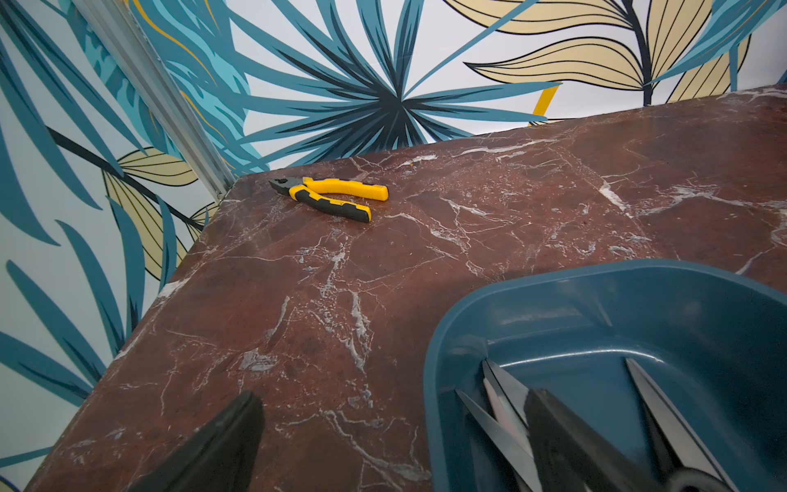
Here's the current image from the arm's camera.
Q1. Before grasping the rounded plastic bin at pixel (695, 320), does the gripper need to go left?
A1. no

Q2. Teleop check — nudging the hand 3 inches forward, would it still be short of the rounded plastic bin at pixel (695, 320)?
A2. no

